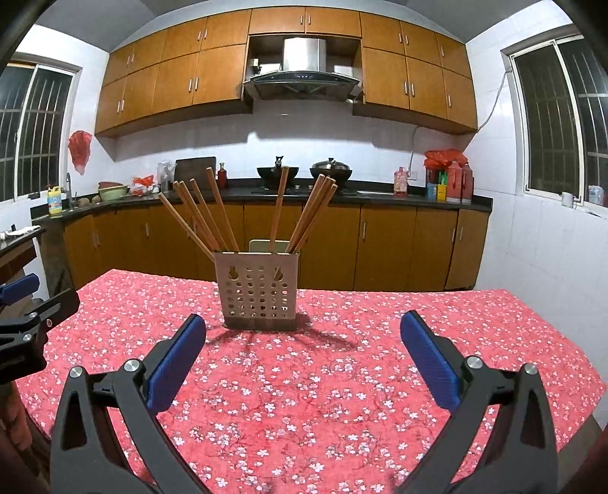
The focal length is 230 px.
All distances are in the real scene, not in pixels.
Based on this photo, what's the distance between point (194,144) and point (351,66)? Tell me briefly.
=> The distance is about 1.64 m.
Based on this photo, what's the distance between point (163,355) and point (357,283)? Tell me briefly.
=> The distance is about 1.64 m.
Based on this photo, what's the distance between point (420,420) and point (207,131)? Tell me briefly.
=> The distance is about 2.31 m.
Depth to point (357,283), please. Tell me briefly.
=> The camera is 1.64 m from point (357,283).
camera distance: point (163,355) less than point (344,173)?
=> yes
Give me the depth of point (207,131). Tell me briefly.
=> About 1.84 m from the camera.
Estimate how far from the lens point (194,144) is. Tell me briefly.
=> 1.87 m from the camera.
